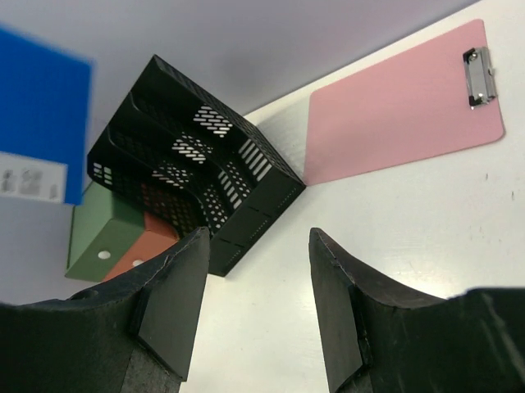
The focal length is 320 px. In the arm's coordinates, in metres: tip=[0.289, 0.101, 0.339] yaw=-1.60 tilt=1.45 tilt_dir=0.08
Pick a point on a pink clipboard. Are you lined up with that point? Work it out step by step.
Pink clipboard: at (402, 110)
Where the gripper would land if it went straight down: (462, 322)
Error right in the picture ≈ 0.003 m
Error up in the picture ≈ 0.314 m
Picture right, in the arm's axes = (cos(yaw), sin(yaw)) = (cos(-1.60), sin(-1.60)) = (-0.029, -1.000)
Picture up, in the arm's axes = (-sin(yaw), cos(yaw)) = (1.000, -0.029)
Move = error right · picture right + error up · picture up = 0.003 · (-0.029, -1.000) + 0.314 · (1.000, -0.029) = (0.314, -0.012) m
Target = tip + move = (0.289, 0.101) + (0.314, -0.012) = (0.603, 0.089) m
Distance to move = √(0.314² + (-0.012)²) = 0.314 m
Lined up (within 0.02 m)? 0.314 ≥ 0.02, so no
